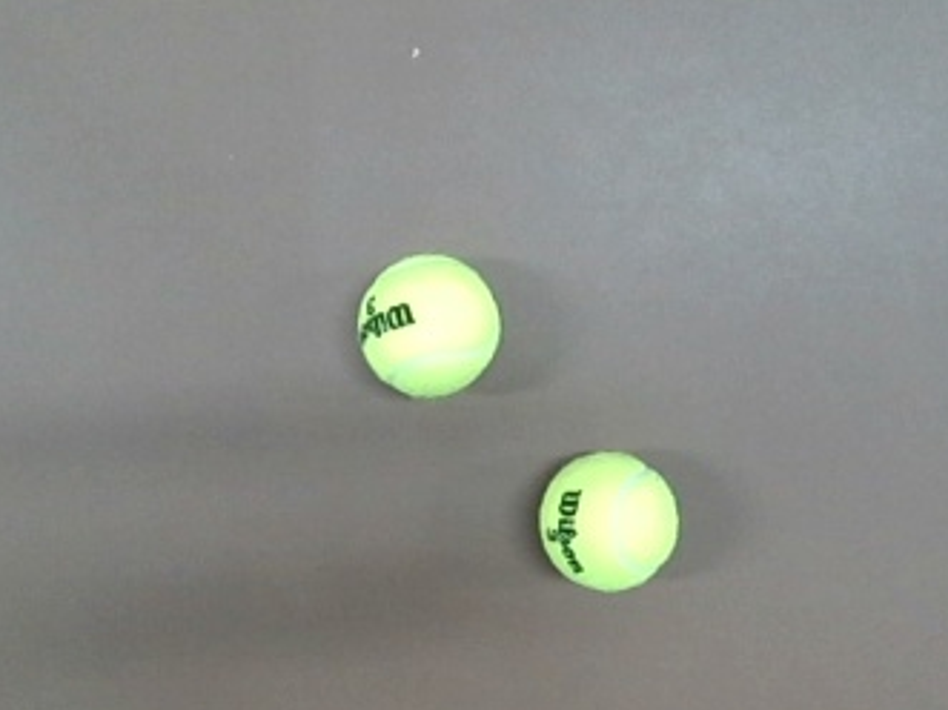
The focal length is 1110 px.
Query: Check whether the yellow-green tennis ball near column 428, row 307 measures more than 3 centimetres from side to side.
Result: Yes.
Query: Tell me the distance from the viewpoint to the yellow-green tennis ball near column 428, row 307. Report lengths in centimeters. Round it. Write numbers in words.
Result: Fifty-one centimetres.
